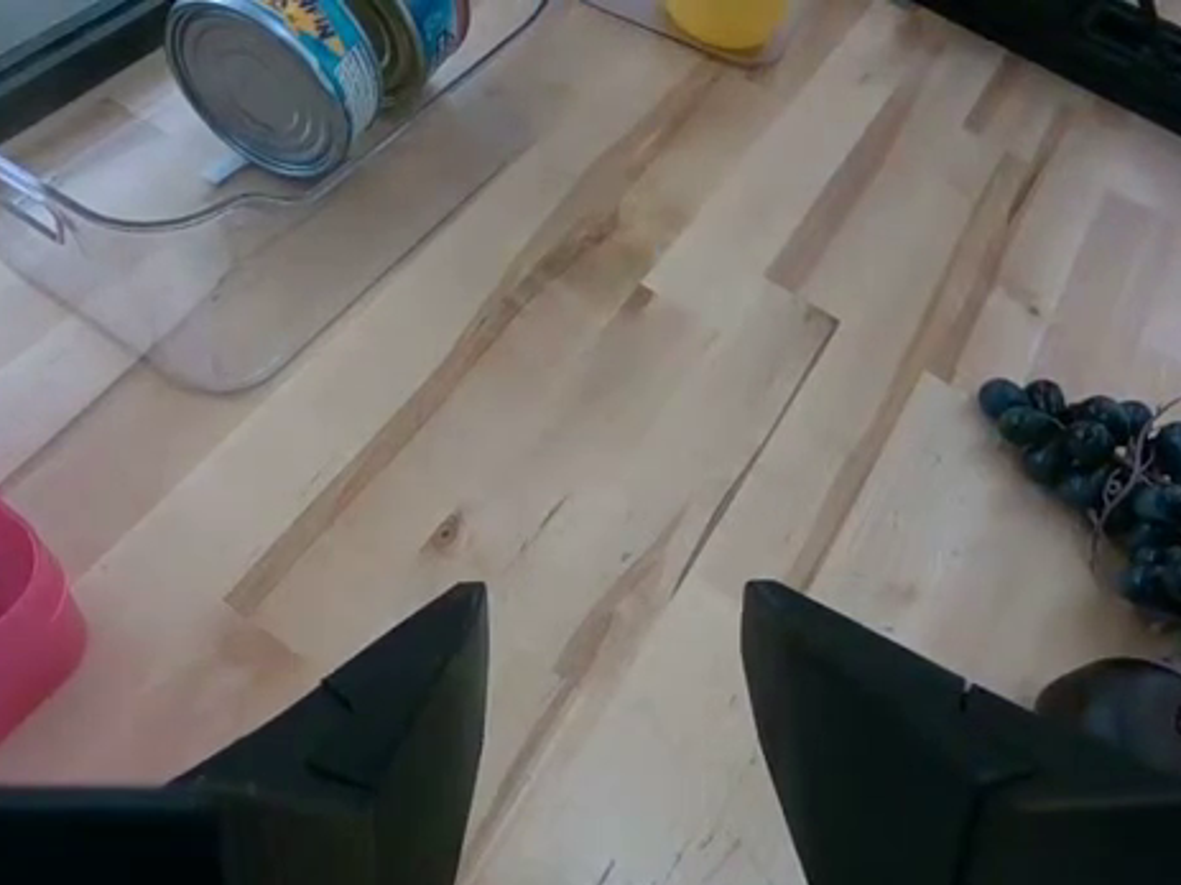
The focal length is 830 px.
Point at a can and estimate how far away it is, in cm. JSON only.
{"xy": [274, 65], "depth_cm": 32.4}
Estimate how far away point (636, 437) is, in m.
0.345
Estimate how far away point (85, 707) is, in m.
0.267
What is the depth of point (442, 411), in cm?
33.8
